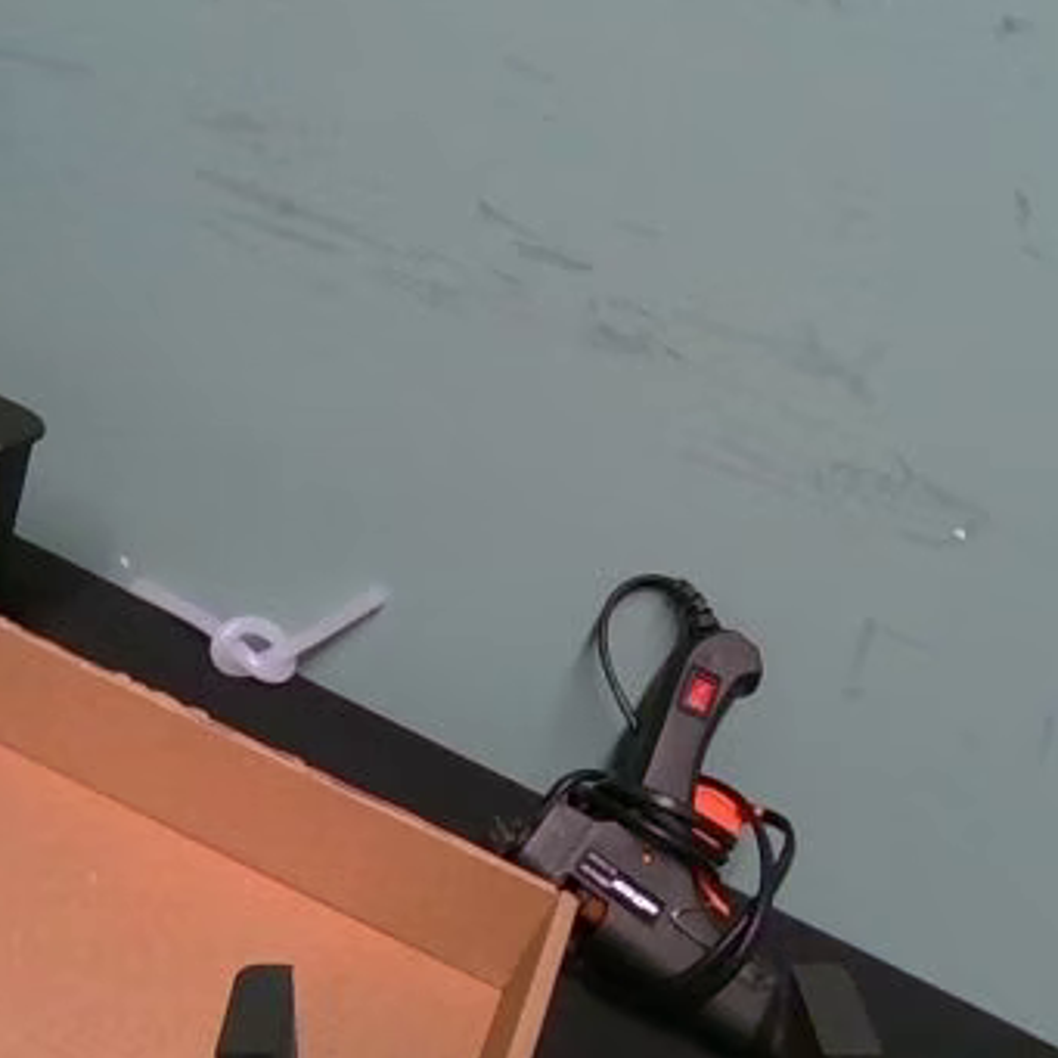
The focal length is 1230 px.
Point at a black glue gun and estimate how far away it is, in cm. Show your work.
Pixel: (634, 836)
Endpoints: (643, 1001), (675, 577)
Apparent size = √((675 - 643)² + (1001 - 577)²) = 425 px
Physical size ≈ 13.3 cm
Distance = focal length × physical size / apparent size = 1230 × 13.3 / 425 = 38.5 cm
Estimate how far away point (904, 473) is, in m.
0.365
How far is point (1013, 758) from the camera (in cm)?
38.9
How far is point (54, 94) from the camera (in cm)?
40.9
